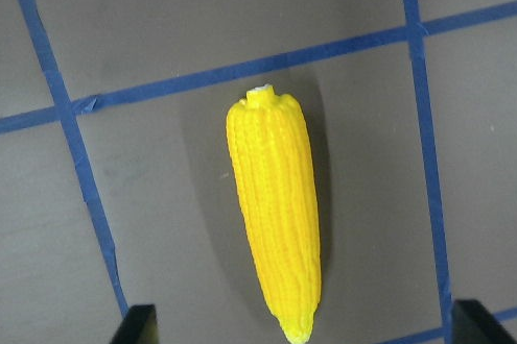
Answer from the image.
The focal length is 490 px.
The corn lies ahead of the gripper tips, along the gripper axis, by 5.5 inches.
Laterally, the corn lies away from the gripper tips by 0.3 inches to the left.
